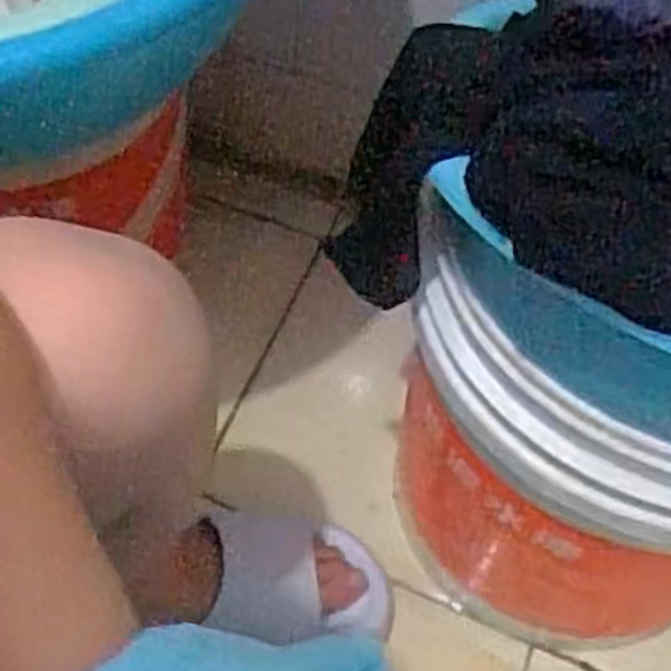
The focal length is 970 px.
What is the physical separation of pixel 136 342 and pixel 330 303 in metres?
0.480

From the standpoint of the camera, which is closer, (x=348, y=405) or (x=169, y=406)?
(x=169, y=406)

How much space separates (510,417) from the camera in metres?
0.531

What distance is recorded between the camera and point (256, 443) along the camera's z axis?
871 millimetres

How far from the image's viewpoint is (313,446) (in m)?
0.869

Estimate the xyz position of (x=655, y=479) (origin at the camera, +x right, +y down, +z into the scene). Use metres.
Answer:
(0.152, 0.069, 0.498)

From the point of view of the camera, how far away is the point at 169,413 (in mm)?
390

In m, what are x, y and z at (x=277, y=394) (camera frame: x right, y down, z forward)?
(-0.053, 0.053, 0.872)

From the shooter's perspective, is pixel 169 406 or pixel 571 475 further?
pixel 571 475

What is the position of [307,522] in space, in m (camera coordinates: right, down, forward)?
(-0.025, 0.156, 0.820)

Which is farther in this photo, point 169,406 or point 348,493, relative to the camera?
point 348,493

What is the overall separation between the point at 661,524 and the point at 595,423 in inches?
3.26

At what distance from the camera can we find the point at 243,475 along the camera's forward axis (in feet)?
2.837

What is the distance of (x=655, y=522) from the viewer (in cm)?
52.9

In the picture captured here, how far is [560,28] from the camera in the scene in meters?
0.513

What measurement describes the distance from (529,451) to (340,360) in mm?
342

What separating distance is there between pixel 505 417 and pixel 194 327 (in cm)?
20.2

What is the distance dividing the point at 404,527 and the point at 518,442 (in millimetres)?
316

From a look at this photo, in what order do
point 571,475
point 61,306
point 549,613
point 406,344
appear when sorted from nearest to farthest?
point 61,306
point 571,475
point 549,613
point 406,344

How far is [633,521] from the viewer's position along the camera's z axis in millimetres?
538

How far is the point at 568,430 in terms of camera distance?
501 millimetres

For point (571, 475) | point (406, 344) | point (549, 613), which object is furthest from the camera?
point (406, 344)

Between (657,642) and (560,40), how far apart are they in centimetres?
50.2
